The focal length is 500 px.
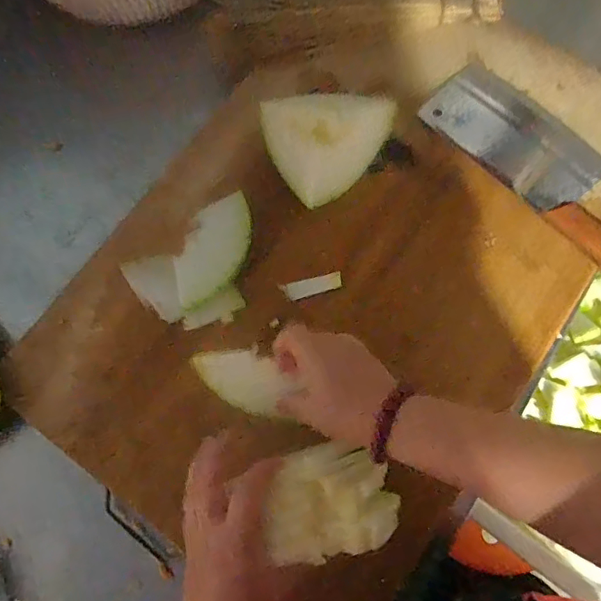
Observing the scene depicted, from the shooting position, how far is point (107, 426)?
48.4 centimetres

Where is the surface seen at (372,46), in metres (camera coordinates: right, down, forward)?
(0.082, -0.289, 0.572)

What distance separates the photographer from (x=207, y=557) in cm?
37.8

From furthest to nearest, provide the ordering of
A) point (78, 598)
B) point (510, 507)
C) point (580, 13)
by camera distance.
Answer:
point (580, 13) > point (78, 598) > point (510, 507)

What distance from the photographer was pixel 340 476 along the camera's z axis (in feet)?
1.30

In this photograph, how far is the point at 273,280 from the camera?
1.661ft

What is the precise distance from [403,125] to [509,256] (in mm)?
186

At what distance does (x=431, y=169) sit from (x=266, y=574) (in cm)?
42.1

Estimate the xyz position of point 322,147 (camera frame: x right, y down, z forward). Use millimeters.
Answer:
(21, -147, 482)

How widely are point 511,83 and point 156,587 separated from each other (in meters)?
0.64

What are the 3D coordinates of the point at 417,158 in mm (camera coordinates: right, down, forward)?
(128, -154, 547)

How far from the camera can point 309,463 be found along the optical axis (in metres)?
0.40

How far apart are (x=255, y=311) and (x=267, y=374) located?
70 millimetres

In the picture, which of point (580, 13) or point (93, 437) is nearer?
point (93, 437)

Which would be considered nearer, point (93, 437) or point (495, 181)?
point (93, 437)

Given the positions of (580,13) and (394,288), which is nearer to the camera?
(394,288)

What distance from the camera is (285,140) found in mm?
504

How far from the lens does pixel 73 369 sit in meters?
0.49

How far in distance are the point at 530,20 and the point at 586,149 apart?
1.565 ft

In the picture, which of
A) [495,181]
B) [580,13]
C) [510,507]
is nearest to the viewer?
[510,507]

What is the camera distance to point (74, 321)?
507 mm

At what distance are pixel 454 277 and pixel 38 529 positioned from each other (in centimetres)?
47.8

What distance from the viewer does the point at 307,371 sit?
0.41 meters
